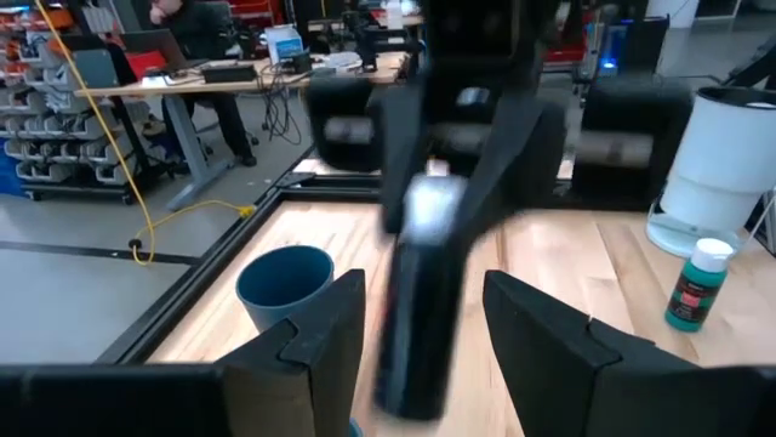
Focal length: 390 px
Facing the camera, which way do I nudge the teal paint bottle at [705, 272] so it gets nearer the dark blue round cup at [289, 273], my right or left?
right

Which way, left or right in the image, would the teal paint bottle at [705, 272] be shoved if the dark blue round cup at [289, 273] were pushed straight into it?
right

